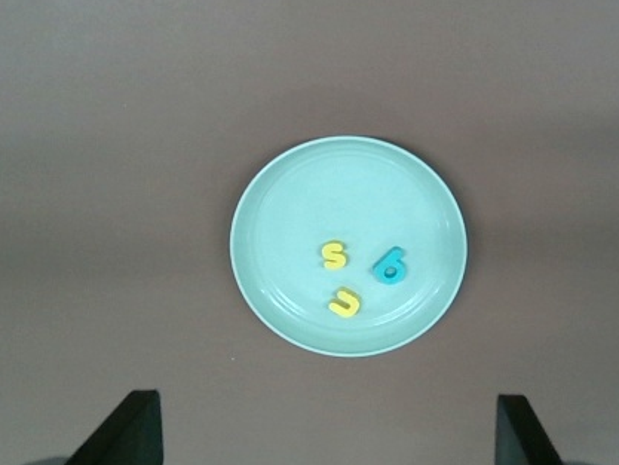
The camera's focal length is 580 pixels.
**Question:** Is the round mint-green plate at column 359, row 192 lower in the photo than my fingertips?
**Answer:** no

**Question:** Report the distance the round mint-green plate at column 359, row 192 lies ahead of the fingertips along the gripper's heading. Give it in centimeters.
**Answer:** about 32.7 centimeters

